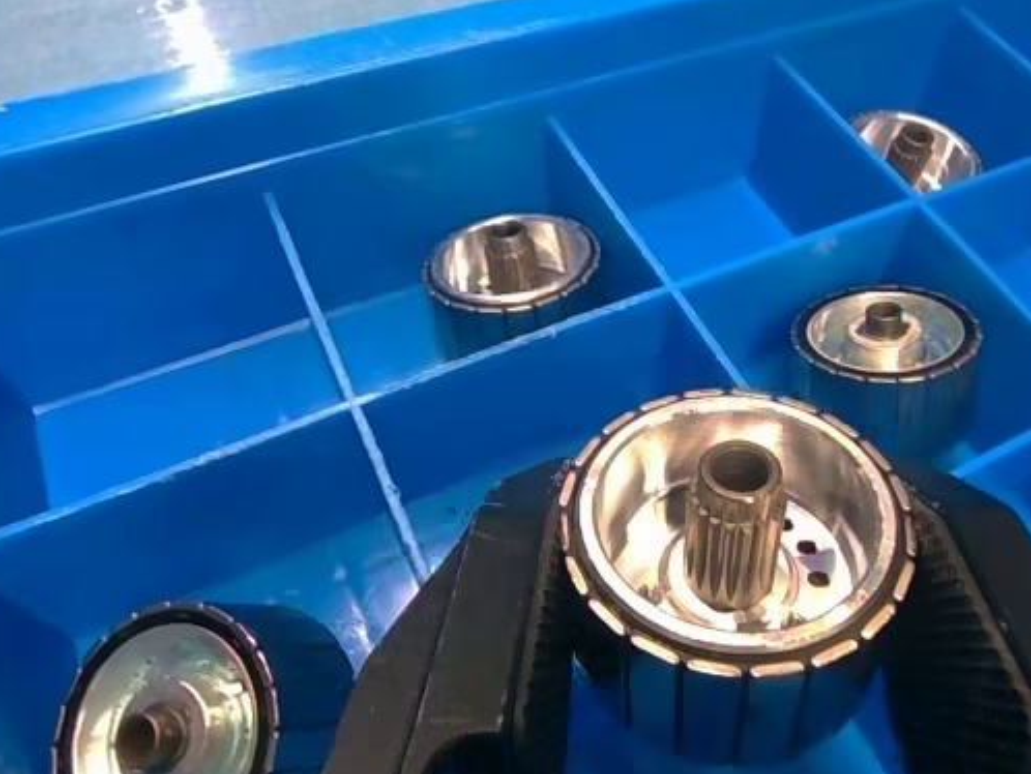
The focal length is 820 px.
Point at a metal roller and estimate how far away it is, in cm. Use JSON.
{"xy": [742, 586], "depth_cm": 7.7}
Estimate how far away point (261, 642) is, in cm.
10.9
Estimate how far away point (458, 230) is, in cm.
15.9
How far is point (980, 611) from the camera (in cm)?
6.7
